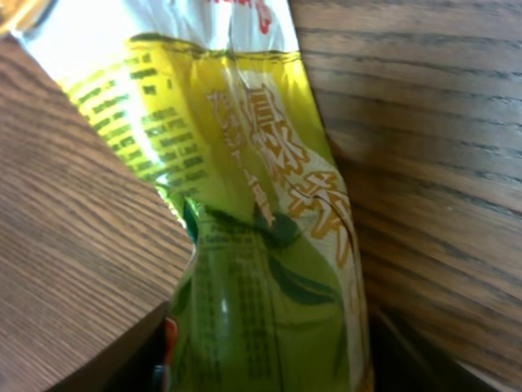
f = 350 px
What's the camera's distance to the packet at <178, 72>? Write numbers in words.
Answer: seven centimetres
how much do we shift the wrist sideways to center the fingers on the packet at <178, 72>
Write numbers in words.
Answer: two centimetres to the left
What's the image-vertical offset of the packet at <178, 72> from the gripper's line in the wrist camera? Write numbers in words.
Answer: six centimetres up
